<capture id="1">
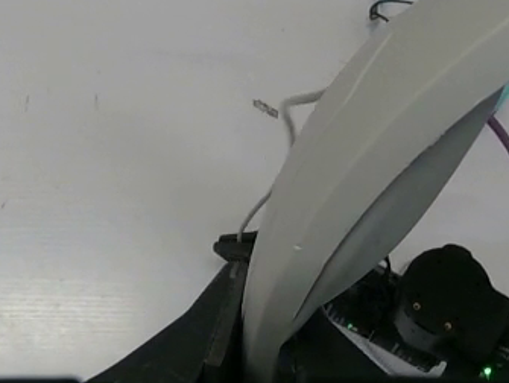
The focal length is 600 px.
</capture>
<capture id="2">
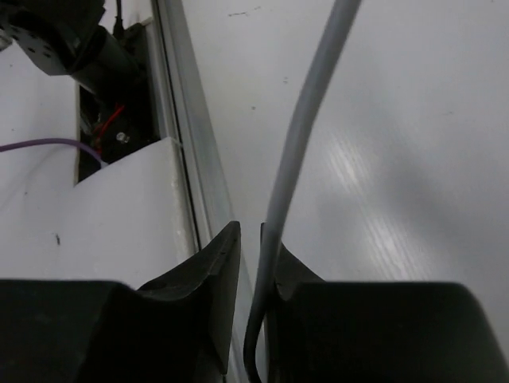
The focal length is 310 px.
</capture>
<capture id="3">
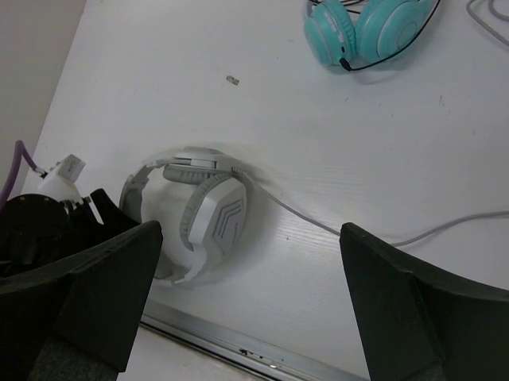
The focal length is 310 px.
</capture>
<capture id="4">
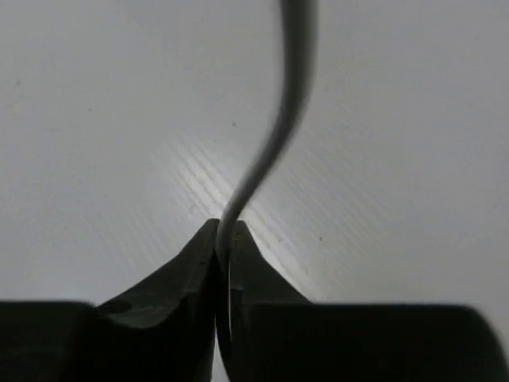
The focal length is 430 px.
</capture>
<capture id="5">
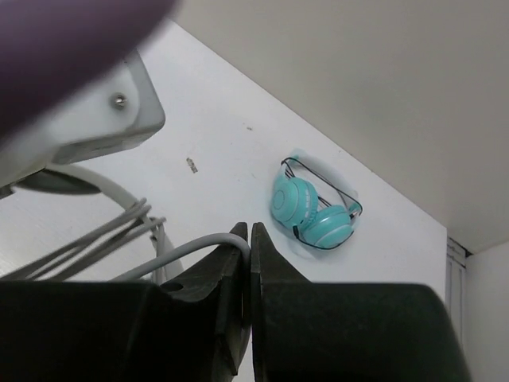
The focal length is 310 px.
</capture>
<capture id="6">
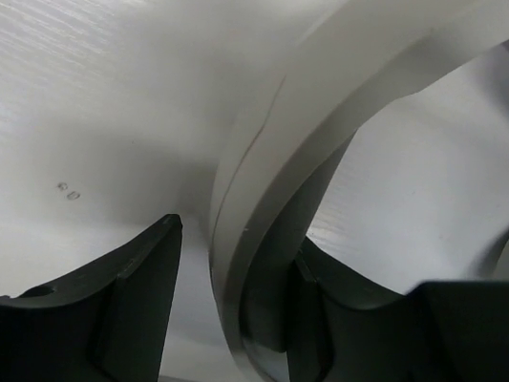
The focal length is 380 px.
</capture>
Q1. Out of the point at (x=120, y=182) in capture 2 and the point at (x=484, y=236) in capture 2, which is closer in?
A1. the point at (x=484, y=236) in capture 2

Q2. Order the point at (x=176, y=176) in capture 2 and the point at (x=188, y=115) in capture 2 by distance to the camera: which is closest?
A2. the point at (x=176, y=176) in capture 2

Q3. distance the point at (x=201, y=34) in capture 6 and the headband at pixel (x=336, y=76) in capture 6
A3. about 68 millimetres

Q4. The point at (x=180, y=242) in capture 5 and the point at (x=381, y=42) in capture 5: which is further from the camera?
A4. the point at (x=381, y=42) in capture 5

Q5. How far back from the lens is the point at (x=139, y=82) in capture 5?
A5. about 112 millimetres

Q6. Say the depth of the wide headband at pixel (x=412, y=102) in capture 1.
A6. about 76 millimetres

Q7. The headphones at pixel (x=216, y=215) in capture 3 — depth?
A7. about 376 millimetres

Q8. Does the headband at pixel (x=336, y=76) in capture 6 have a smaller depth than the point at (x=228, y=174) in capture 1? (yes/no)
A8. yes

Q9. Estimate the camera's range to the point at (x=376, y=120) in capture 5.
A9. about 655 millimetres

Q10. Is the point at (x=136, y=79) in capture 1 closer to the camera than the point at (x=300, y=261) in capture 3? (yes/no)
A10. no

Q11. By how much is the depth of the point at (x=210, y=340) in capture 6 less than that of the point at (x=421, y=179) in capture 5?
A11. 516 millimetres

